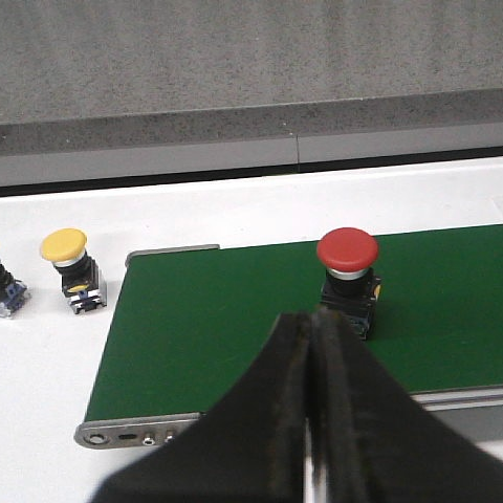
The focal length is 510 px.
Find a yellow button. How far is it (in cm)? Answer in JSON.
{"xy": [63, 245], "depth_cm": 43.8}
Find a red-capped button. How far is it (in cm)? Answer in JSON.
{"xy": [347, 250], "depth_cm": 31.8}
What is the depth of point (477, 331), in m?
0.357
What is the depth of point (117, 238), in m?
0.555
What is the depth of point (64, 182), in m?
0.625
